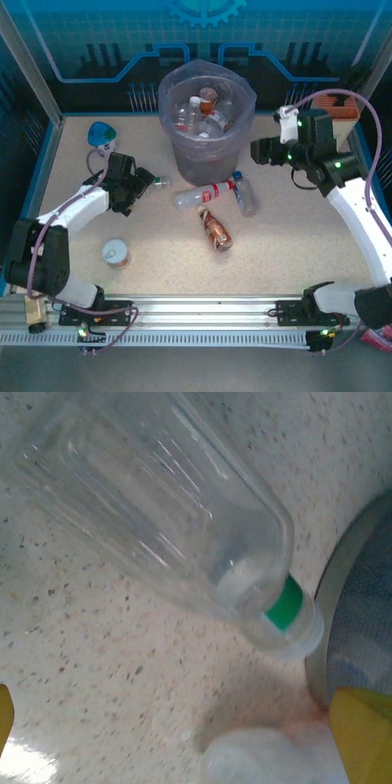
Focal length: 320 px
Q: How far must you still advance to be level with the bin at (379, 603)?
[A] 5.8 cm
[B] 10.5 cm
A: [B]
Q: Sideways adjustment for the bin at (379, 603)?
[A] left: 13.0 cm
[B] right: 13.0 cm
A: [B]
